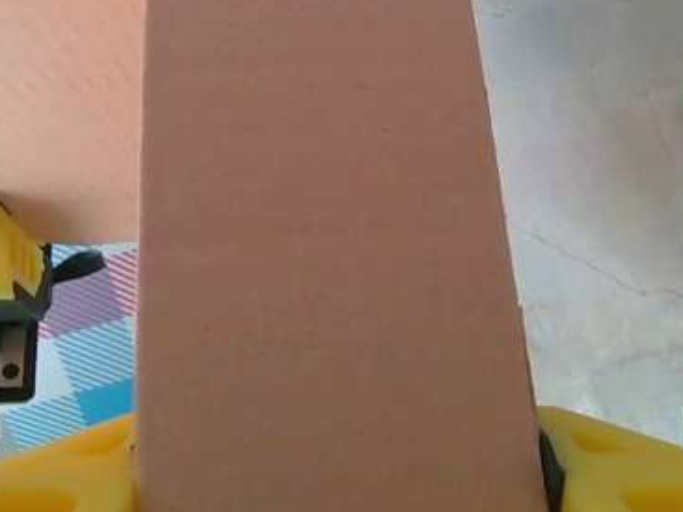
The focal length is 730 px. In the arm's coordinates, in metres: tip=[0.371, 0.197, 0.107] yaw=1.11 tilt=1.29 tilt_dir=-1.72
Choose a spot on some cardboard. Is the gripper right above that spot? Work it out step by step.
Cardboard: pixel (337, 436)
Spot straight below the gripper: right of the picture
Error right in the picture ~ 0.009 m, ignoring height (the point only appears left of the landing spot because of the viewpoint)
Error up in the picture ~ 0.021 m
Picture right, in the arm's axes = (cos(yaw), sin(yaw)) = (cos(1.11), sin(1.11)) = (0.445, 0.896)
Picture up, in the arm's axes = (-sin(yaw), cos(yaw)) = (-0.896, 0.445)
Move = error right * picture right + error up * picture up = 0.009 * (0.445, 0.896) + 0.021 * (-0.896, 0.445) = (-0.015, 0.017) m
Goal = tip + move = (0.371, 0.197) + (-0.015, 0.017) = (0.356, 0.214) m
Distance to move = sqrt((-0.015)**2 + 0.017**2) = 0.023 m
Lined up (within 0.02 m)? 0.023 >= 0.02, so no
